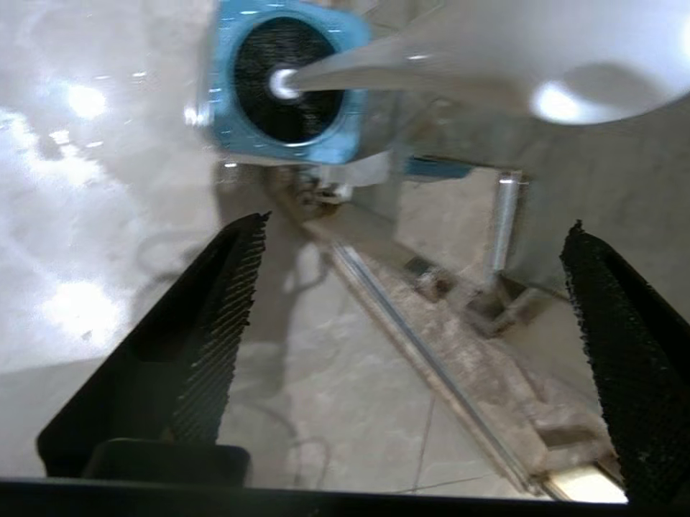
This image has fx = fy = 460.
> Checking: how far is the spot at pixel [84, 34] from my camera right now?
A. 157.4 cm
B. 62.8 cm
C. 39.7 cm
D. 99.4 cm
C
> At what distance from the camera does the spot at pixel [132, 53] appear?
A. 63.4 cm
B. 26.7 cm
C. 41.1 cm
C
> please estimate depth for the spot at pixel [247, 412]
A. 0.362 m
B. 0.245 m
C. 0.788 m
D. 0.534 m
D
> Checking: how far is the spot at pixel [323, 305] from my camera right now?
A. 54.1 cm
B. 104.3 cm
A
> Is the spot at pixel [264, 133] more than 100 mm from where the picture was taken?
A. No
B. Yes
B
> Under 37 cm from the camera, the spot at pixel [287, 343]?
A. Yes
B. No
B
